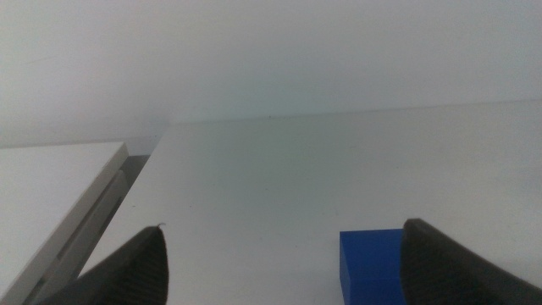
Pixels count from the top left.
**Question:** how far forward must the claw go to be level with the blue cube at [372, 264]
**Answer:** 5in

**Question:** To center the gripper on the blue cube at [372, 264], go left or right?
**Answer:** right

